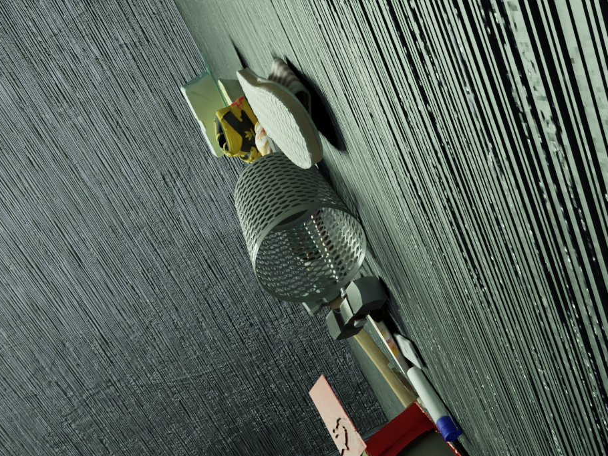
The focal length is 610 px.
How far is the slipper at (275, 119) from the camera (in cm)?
76.9
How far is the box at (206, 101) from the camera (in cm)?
129.6
